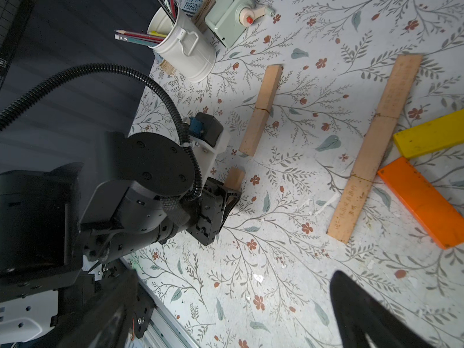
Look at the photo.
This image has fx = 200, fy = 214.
Input: From the camera's view, which side of the gripper is the yellow plank located at (456, 129) on, right or left? Return JSON.
Output: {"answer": "right"}
Input: When the orange plank located at (425, 204) is dragged toward the photo's centre, which side of it trails, right or left? Return JSON.
Output: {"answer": "right"}
Input: Pushing the yellow plank located at (456, 129) from its right side in the image, would it travel toward the edge or the middle of the photo? Return JSON.
Output: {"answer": "the middle"}
